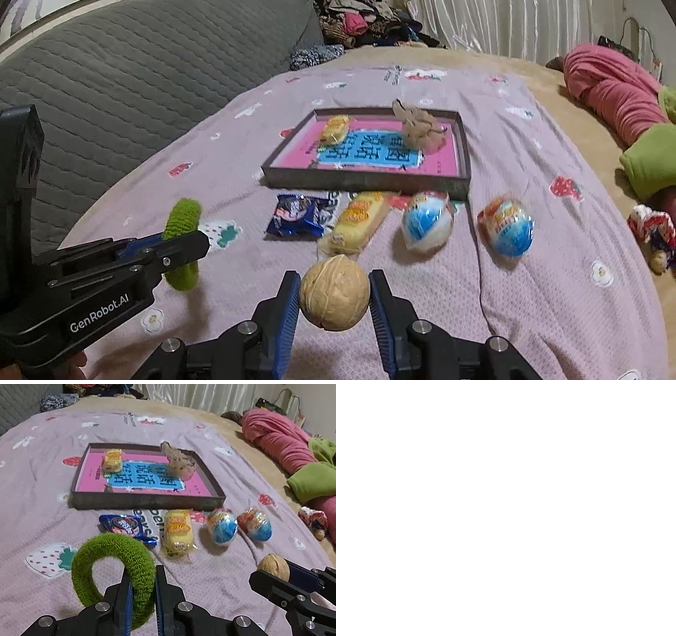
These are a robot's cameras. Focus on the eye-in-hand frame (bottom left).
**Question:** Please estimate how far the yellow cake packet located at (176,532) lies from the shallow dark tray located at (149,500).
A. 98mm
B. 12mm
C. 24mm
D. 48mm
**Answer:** A. 98mm

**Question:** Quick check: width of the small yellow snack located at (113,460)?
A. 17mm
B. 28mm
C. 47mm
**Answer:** C. 47mm

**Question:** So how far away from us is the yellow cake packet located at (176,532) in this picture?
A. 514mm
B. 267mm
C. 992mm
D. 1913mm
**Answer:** B. 267mm

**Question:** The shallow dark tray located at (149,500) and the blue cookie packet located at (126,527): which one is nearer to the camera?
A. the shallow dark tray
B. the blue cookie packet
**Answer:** B. the blue cookie packet

